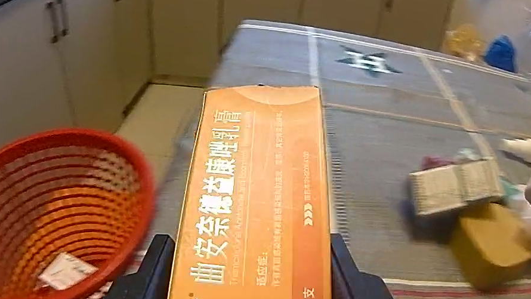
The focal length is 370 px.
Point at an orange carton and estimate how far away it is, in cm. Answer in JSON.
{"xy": [249, 296], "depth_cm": 9.3}
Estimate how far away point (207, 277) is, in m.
0.096
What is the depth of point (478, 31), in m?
1.169
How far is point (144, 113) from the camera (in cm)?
168.4
